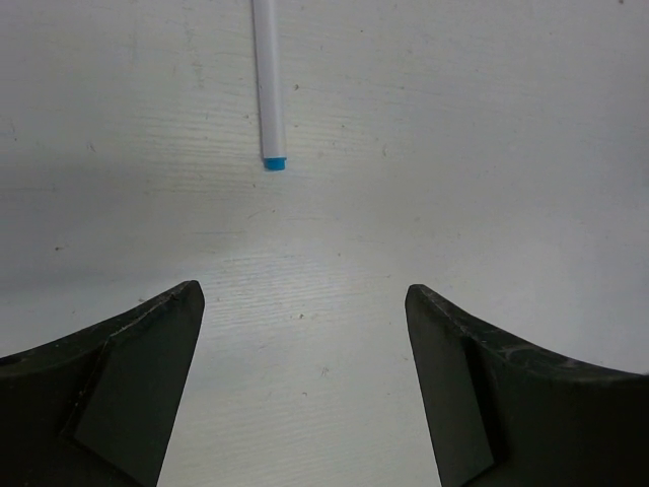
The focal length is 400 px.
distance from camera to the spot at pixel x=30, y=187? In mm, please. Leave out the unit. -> 184
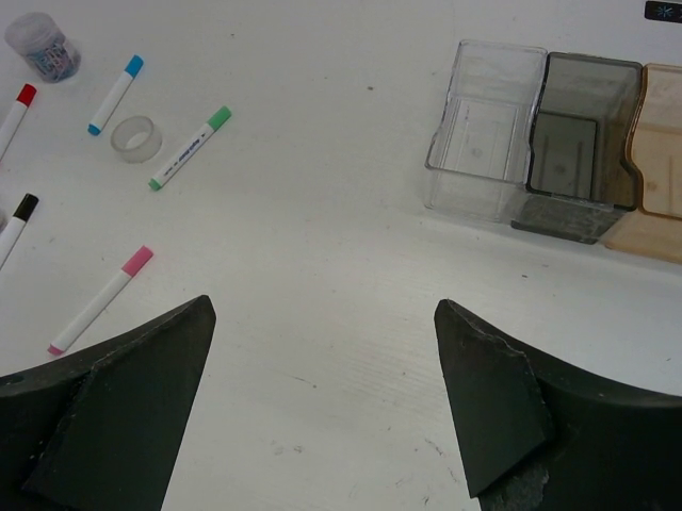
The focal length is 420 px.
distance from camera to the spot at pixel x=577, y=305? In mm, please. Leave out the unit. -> 344
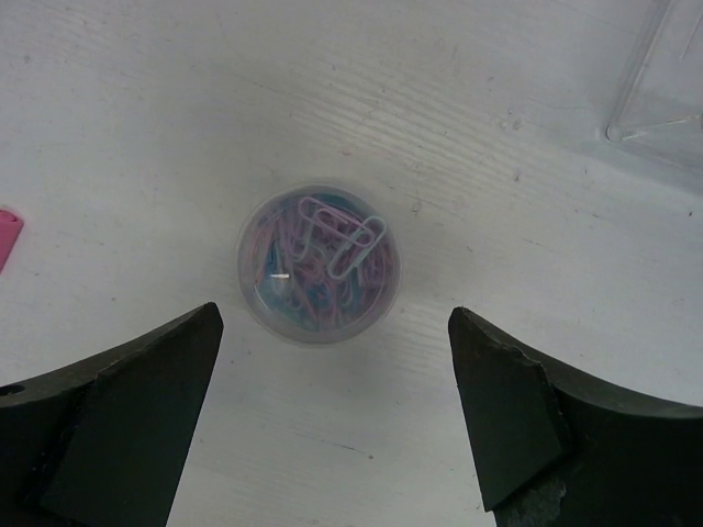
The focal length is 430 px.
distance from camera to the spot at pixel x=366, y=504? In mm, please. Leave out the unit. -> 235
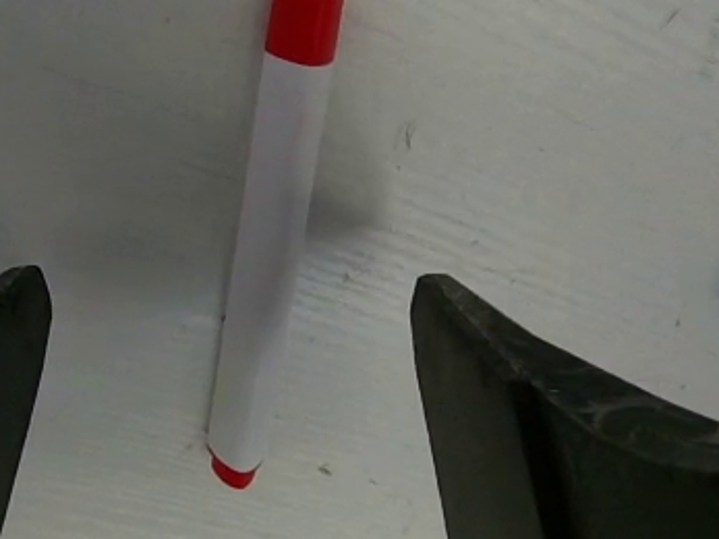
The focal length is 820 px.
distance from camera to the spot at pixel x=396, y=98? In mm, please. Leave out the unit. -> 156
